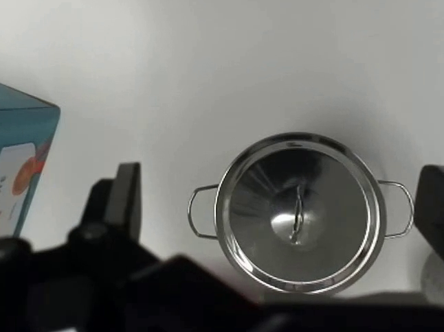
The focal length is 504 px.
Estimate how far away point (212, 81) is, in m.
0.373
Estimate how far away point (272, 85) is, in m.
0.367
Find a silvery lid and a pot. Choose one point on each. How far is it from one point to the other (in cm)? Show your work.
Silvery lid: pixel (271, 246), depth ~ 31.7 cm
Pot: pixel (303, 215), depth ~ 31.2 cm
Offset in the image plane ~ 2.8 cm
Depth offset = 31.7 - 31.2 = 0.5 cm
Distance = sqrt(offset in the image plane**2 + depth offset**2) = sqrt(2.8**2 + 0.5**2) = 2.8 cm
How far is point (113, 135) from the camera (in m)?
0.386
